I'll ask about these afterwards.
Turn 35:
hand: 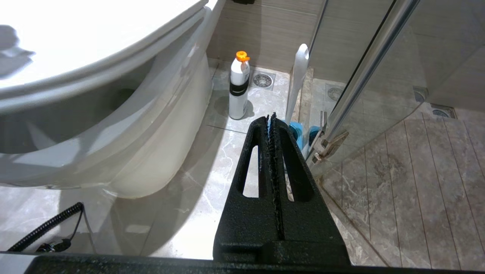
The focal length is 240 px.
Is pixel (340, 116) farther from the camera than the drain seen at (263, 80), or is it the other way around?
The drain seen at (263, 80).
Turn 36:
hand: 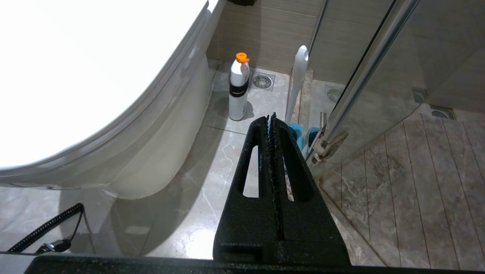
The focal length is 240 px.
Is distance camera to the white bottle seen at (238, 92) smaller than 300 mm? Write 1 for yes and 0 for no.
0
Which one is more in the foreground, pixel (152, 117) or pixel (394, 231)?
Pixel (152, 117).
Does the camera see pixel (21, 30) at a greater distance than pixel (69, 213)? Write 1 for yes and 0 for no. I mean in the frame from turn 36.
0
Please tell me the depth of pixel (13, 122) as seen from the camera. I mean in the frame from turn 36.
About 330 mm.
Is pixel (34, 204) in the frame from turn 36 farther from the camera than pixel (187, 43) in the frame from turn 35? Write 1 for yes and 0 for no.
1
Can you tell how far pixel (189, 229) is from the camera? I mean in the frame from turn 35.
About 598 mm.
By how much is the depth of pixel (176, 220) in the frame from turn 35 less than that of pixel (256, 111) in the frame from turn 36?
231 mm.
